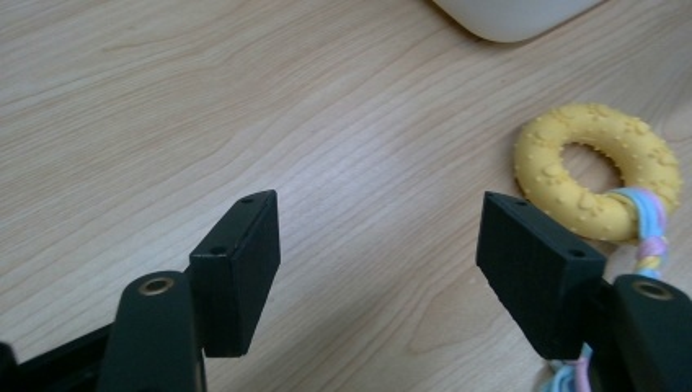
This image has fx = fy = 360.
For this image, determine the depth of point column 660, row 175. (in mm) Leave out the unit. 154
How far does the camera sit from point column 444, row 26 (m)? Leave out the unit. 0.219
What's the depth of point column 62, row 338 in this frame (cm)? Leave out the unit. 14.2
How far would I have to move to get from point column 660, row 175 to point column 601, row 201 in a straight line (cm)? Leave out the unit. 3.1
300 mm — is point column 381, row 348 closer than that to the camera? Yes
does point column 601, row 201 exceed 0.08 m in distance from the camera Yes
